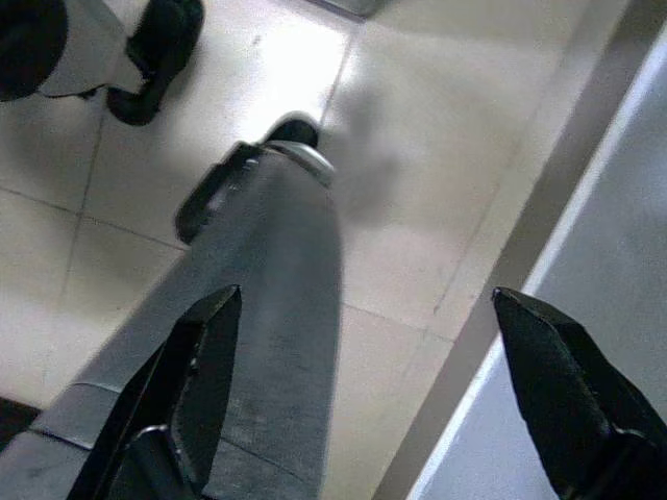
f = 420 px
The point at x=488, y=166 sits 0.663 m from the camera.
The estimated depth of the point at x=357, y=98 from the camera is 0.618 m.
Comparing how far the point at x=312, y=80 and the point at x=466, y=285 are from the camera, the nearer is the point at x=312, y=80.
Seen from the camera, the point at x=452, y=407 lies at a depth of 0.678 m.
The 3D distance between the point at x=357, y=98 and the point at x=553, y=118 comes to 0.295 m.
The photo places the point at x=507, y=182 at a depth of 0.672 m.
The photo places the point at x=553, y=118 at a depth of 0.627 m.
